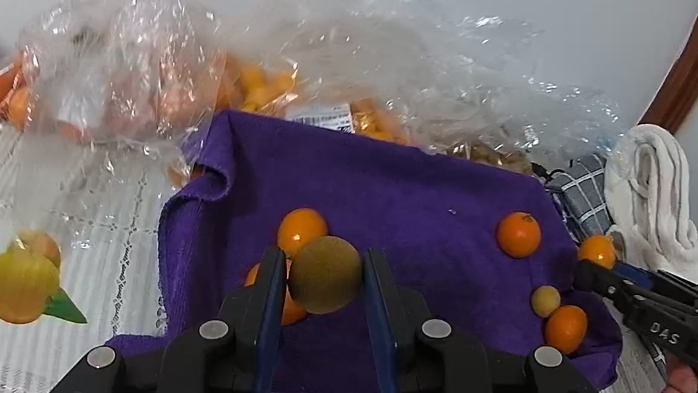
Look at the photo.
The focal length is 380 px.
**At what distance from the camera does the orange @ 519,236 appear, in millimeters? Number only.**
287

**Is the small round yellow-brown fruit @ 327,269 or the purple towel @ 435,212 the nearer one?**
small round yellow-brown fruit

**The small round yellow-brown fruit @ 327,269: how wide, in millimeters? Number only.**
25

